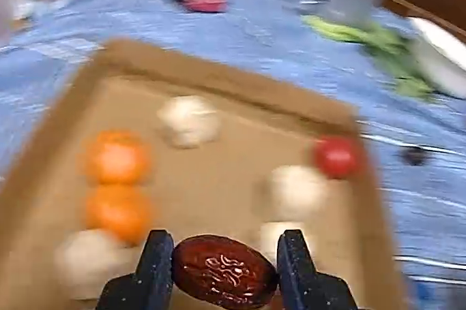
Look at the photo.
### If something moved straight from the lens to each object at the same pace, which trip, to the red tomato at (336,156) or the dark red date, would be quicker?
The dark red date.

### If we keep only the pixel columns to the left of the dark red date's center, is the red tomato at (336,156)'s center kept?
No.

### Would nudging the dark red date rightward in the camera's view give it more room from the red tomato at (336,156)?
No.

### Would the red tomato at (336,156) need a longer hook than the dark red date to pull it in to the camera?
Yes.

